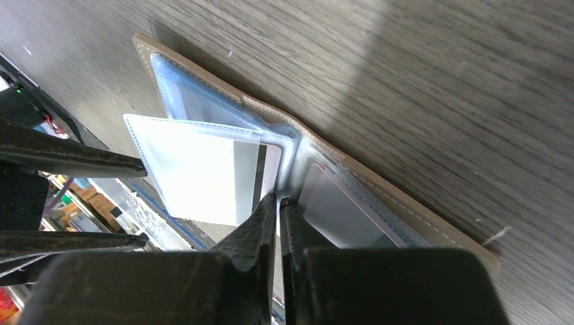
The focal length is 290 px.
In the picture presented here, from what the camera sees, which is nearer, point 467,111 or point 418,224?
point 467,111

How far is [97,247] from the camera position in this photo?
132 mm

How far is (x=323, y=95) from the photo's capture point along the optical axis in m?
0.09

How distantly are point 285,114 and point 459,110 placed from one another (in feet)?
0.18

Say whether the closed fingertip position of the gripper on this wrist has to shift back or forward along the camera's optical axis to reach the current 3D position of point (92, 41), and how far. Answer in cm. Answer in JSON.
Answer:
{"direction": "forward", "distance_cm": 3.3}

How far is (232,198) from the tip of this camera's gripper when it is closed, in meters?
0.02

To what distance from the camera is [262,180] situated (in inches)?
5.24

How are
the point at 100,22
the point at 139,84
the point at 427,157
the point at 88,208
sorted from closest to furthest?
the point at 427,157 < the point at 100,22 < the point at 139,84 < the point at 88,208

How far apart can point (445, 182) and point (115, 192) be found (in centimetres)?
68.2

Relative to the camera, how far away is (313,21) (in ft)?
0.25

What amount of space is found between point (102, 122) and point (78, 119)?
0.359 feet

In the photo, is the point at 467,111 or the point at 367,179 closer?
the point at 467,111

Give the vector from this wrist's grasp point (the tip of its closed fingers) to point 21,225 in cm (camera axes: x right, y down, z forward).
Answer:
(-14.4, 1.5, 1.3)

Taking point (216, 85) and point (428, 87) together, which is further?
point (216, 85)

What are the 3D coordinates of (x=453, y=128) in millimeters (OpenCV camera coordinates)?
(42, -9, 72)

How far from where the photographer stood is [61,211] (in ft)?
12.21

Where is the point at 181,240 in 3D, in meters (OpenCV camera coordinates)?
(-0.164, 0.119, 0.468)

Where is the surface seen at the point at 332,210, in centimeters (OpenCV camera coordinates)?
(1.9, 1.7, 11.6)

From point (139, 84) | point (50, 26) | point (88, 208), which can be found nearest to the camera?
point (139, 84)

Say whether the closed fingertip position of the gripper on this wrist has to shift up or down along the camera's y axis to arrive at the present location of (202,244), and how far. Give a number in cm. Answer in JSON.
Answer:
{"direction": "down", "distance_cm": 8.5}

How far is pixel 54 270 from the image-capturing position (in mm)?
33

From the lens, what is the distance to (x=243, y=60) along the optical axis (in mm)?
105

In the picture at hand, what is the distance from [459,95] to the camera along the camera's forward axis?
2.60 inches

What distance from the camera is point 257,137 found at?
110 millimetres

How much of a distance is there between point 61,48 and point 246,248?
254 millimetres

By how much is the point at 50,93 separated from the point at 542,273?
1.683 feet
